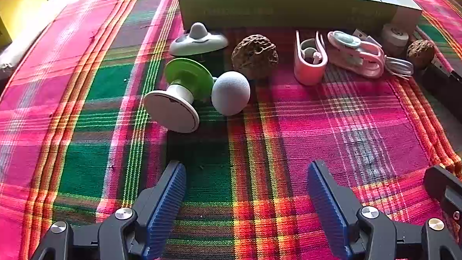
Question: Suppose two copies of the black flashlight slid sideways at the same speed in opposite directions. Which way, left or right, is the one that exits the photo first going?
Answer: right

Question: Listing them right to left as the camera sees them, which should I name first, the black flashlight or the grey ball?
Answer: the black flashlight

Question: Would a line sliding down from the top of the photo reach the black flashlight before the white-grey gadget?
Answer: no

